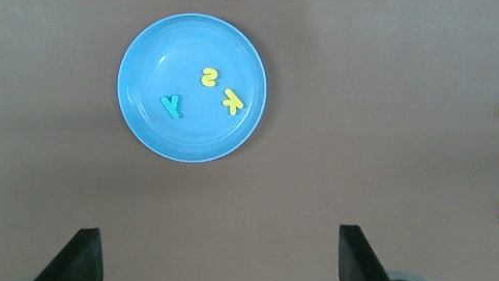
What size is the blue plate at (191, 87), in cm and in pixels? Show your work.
True size ≈ 19.9 cm
Edge pixels: (117, 88), (267, 88)
Size in pixels = 267 - 117 = 150 px
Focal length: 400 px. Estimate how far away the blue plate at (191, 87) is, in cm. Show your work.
Depth = focal length · true size / size in pixels = 400 · 19.9 / 150 = 53.1 cm
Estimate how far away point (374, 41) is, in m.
0.54
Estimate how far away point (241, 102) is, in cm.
54.6
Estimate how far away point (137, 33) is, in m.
0.55
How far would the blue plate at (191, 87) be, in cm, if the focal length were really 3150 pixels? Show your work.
Depth = focal length · true size / size in pixels = 3150 · 19.9 / 150 = 417.9 cm
